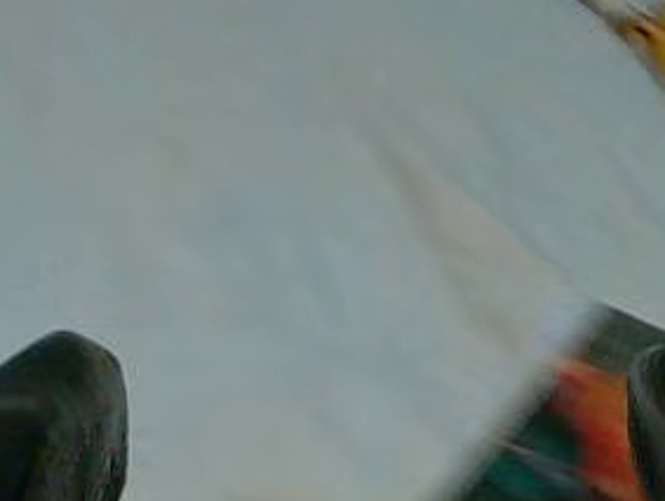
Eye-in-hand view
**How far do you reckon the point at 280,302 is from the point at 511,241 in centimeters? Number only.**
14.0

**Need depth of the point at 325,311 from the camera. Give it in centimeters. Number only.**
41.2

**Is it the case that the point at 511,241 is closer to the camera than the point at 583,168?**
Yep.

